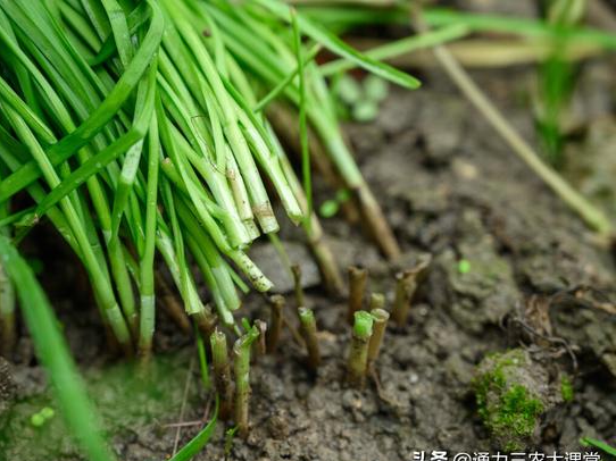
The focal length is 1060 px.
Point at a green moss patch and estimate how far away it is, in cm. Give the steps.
Location: (507, 399)
Opposite edges: (499, 354), (516, 447)
Size in the image = √((516 − 499)² + (447 − 354)²) = 95 px
Physical size ≈ 3.0 cm
Depth = focal length × physical size / size in the image = 1060 × 3.0 / 95 = 33.5 cm
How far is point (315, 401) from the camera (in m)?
0.348
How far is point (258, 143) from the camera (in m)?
0.331
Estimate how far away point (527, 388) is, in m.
0.334
